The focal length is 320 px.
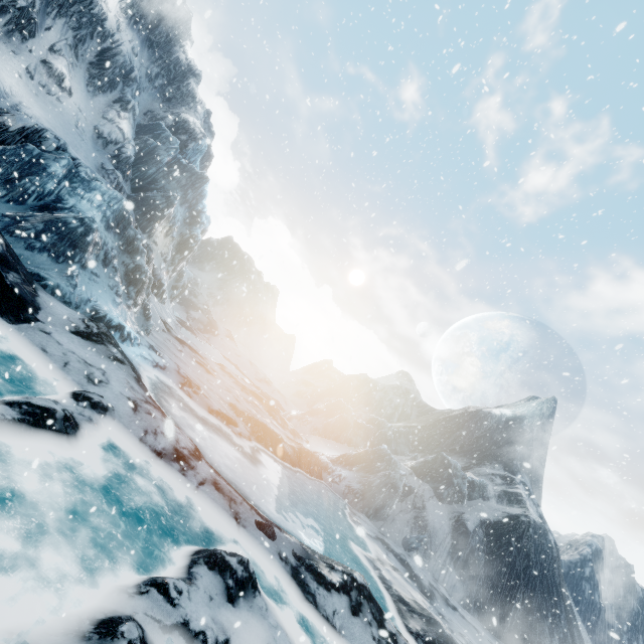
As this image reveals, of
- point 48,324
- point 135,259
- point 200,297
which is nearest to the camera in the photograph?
point 48,324

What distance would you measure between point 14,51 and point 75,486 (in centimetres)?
2813

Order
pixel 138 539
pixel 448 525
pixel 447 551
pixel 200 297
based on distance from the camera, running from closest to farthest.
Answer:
1. pixel 138 539
2. pixel 447 551
3. pixel 448 525
4. pixel 200 297

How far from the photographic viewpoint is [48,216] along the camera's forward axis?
14055mm

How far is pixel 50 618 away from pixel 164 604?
1546 millimetres

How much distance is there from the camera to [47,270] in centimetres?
1318

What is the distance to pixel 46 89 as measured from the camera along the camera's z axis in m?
21.9

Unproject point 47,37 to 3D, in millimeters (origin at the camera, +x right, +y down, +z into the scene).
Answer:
(-18907, -19601, 22203)

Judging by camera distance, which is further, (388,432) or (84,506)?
(388,432)

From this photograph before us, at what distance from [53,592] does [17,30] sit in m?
31.1

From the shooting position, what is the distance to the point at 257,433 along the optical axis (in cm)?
2059

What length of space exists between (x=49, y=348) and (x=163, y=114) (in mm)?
35927

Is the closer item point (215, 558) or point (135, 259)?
point (215, 558)

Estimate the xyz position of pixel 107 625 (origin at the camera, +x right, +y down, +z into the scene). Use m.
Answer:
(-2.67, 3.77, 4.00)

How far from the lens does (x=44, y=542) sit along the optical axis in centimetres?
473

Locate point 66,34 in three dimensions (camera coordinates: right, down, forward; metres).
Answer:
(-18.75, -21.12, 23.67)

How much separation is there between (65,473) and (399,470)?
3229 cm

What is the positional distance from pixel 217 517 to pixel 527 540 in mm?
34398

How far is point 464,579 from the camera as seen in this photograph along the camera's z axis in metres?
26.8

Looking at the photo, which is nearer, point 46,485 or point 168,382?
point 46,485

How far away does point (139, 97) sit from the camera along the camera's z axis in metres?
33.0

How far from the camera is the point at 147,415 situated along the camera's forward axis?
9.74 m

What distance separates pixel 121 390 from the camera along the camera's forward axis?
980cm
